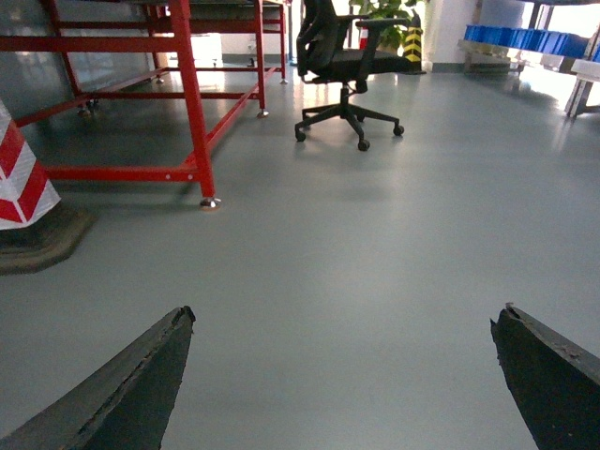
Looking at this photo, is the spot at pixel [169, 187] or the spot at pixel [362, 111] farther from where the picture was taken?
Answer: The spot at pixel [362, 111] lies farther out.
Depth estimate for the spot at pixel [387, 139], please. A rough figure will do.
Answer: I'd estimate 7 feet.
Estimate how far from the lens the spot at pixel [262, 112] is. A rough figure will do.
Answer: It's about 8 feet away.
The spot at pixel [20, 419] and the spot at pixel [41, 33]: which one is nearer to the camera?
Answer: The spot at pixel [20, 419] is closer.
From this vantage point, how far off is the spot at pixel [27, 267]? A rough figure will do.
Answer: Roughly 4 feet.
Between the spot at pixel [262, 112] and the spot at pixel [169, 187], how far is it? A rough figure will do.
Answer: Best guess: 4 feet.
